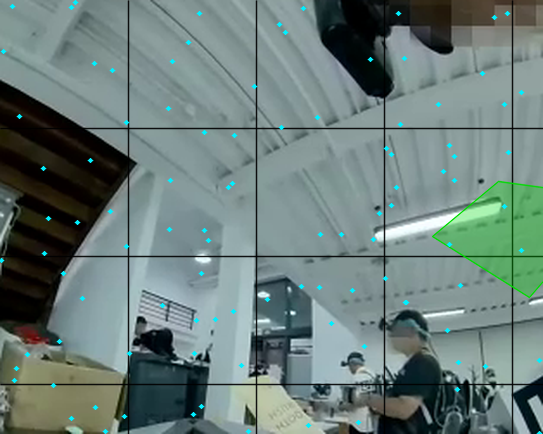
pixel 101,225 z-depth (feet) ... 7.5
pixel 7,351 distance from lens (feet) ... 2.3
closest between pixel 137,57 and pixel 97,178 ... pixel 137,57
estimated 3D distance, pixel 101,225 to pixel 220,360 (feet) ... 5.9
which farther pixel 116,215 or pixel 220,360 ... pixel 116,215
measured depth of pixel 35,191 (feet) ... 5.3
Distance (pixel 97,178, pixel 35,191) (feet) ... 1.8
